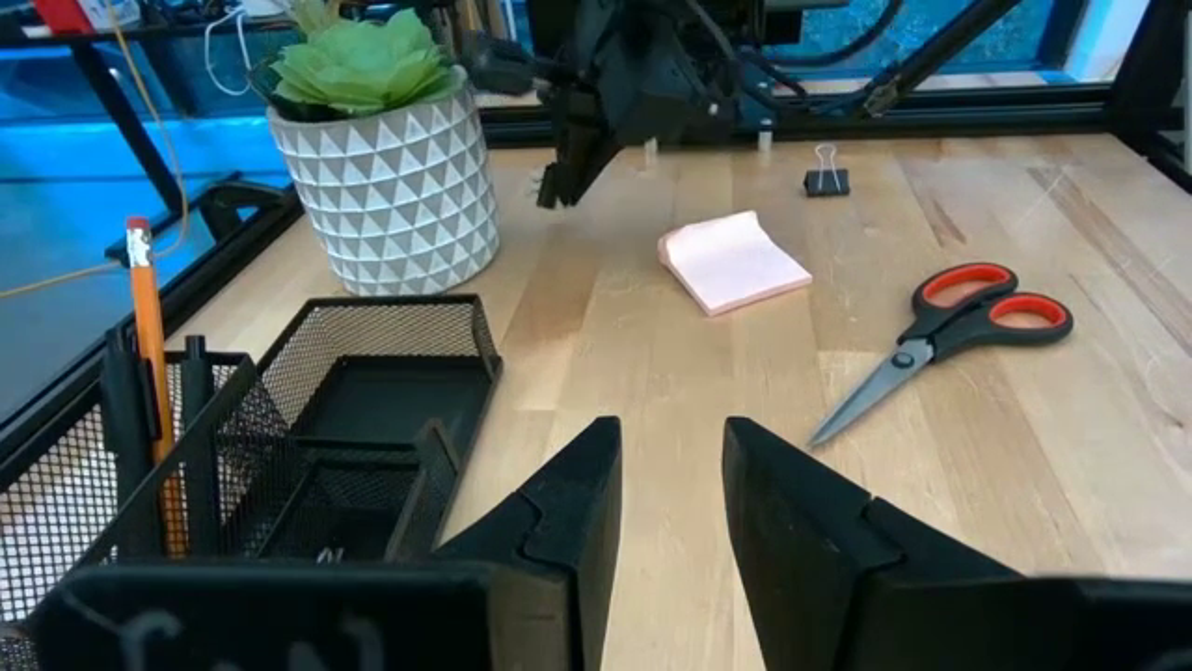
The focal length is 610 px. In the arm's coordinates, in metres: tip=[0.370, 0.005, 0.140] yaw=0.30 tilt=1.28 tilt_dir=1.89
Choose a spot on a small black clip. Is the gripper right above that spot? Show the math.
Small black clip: at (826, 181)
Spot straight below the gripper: below the image
Gap right in the image ≈ 0.162 m
Gap up in the image ≈ 0.388 m
Image right, in the arm's axes = (cos(yaw), sin(yaw)) = (cos(0.30), sin(0.30)) = (0.955, 0.296)
Image up, in the arm's axes = (-sin(yaw), cos(yaw)) = (-0.296, 0.955)
Move = gap right × image right + gap up × image up = 0.162 × (0.955, 0.296) + 0.388 × (-0.296, 0.955) = (0.040, 0.418) m
New position = tip + move = (0.370, 0.005) + (0.040, 0.418) = (0.410, 0.423) m
Length of the move = √(0.040² + 0.418²) = 0.420 m
Lined up (within 0.02 m)? 0.420 ≥ 0.02, so no
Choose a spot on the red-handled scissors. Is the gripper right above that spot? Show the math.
Red-handled scissors: at (954, 334)
Spot straight below the gripper: below the image
Gap right in the image ≈ 0.175 m
Gap up in the image ≈ 0.191 m
Image right, in the arm's axes = (cos(yaw), sin(yaw)) = (cos(0.30), sin(0.30)) = (0.955, 0.296)
Image up, in the arm's axes = (-sin(yaw), cos(yaw)) = (-0.296, 0.955)
Move = gap right × image right + gap up × image up = 0.175 × (0.955, 0.296) + 0.191 × (-0.296, 0.955) = (0.111, 0.234) m
New position = tip + move = (0.370, 0.005) + (0.111, 0.234) = (0.481, 0.239) m
Length of the move = √(0.111² + 0.234²) = 0.259 m
Lined up (within 0.02 m)? 0.259 ≥ 0.02, so no
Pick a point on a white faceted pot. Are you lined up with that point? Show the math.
White faceted pot: at (382, 159)
Spot straight below the gripper: below the image
Gap right in the image ≈ -0.142 m
Gap up in the image ≈ 0.272 m
Image right, in the arm's axes = (cos(yaw), sin(yaw)) = (cos(0.30), sin(0.30)) = (0.955, 0.296)
Image up, in the arm's axes = (-sin(yaw), cos(yaw)) = (-0.296, 0.955)
Move = gap right × image right + gap up × image up = -0.142 × (0.955, 0.296) + 0.272 × (-0.296, 0.955) = (-0.216, 0.218) m
New position = tip + move = (0.370, 0.005) + (-0.216, 0.218) = (0.154, 0.223) m
Length of the move = √((-0.216)² + 0.218²) = 0.307 m
Lined up (within 0.02 m)? 0.307 ≥ 0.02, so no
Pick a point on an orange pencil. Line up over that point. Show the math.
Orange pencil: at (138, 280)
Spot straight below the gripper: below the image
Gap right in the image ≈ -0.180 m
Gap up in the image ≈ 0.111 m
Image right, in the arm's axes = (cos(yaw), sin(yaw)) = (cos(0.30), sin(0.30)) = (0.955, 0.296)
Image up, in the arm's axes = (-sin(yaw), cos(yaw)) = (-0.296, 0.955)
Move = gap right × image right + gap up × image up = -0.180 × (0.955, 0.296) + 0.111 × (-0.296, 0.955) = (-0.205, 0.053) m
New position = tip + move = (0.370, 0.005) + (-0.205, 0.053) = (0.165, 0.058) m
Length of the move = √((-0.205)² + 0.053²) = 0.212 m
Lined up before the move (within 0.02 m)? 0.212 ≥ 0.02, so no
